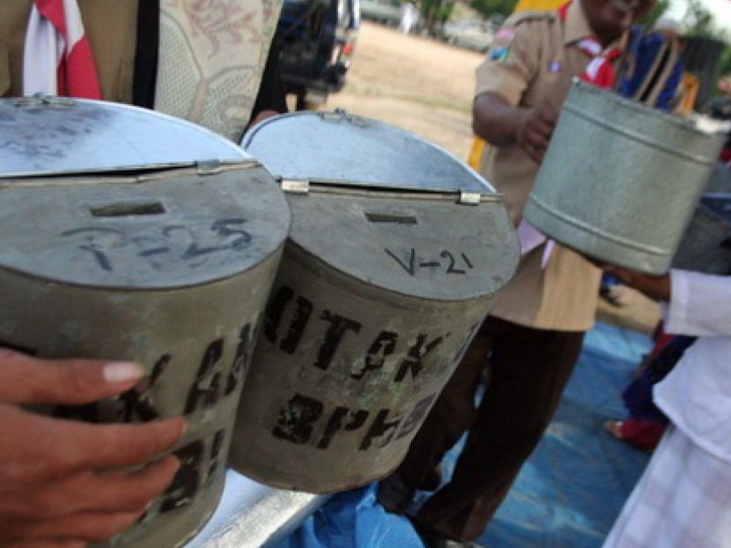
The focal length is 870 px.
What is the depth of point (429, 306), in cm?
95.6
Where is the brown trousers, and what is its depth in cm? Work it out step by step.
Location: (490, 423)
Edge pixels: (428, 532), (541, 329)
Apparent size = sqrt((541 - 428)**2 + (532 - 329)**2) = 232 px
Actual size ~ 52.7 cm
Distance from the camera = focal length * actual size / apparent size = 870 * 52.7 / 232 = 197.6 cm
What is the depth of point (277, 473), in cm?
102.9
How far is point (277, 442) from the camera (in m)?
1.01
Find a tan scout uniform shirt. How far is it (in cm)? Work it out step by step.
Location: (511, 172)
Edge pixels: (530, 12), (546, 328)
Apparent size = sqrt((546 - 530)**2 + (328 - 12)**2) = 316 px
Actual size ~ 67.5 cm
Distance from the camera = focal length * actual size / apparent size = 870 * 67.5 / 316 = 185.8 cm
